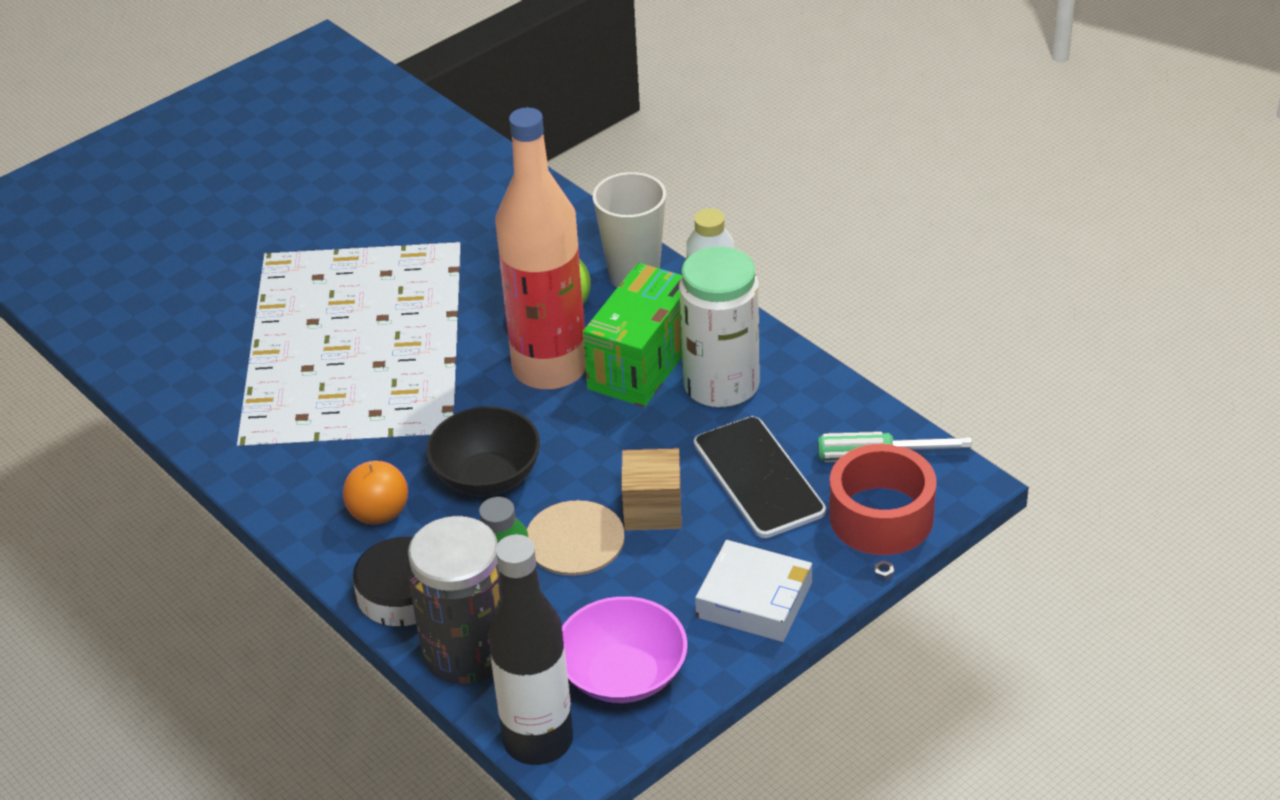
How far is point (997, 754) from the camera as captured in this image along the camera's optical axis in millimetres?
2604

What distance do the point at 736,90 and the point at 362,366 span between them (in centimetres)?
155.3

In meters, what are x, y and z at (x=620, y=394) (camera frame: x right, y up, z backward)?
(-0.019, 0.005, -2.158)

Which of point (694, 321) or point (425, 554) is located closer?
point (425, 554)

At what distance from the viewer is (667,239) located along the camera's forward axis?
334.8 cm

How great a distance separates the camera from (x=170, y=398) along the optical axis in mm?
2195

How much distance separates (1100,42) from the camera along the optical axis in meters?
3.68

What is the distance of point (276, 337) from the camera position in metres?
2.26

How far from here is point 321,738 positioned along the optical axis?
266.7 centimetres

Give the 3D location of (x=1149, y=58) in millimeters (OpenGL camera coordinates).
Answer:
(844, 565, -3644)

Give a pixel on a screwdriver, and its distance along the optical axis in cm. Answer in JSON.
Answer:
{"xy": [852, 441], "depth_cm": 207.0}

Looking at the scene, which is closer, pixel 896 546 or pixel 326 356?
pixel 896 546

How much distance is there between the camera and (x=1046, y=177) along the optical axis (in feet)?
11.22

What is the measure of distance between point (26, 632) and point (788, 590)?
4.193ft

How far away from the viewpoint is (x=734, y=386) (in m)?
2.13

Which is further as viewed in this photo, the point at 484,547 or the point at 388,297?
the point at 388,297

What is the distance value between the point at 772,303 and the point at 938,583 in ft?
1.95

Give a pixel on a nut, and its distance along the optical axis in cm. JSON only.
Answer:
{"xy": [883, 575], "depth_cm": 196.7}

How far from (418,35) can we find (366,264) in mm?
1535
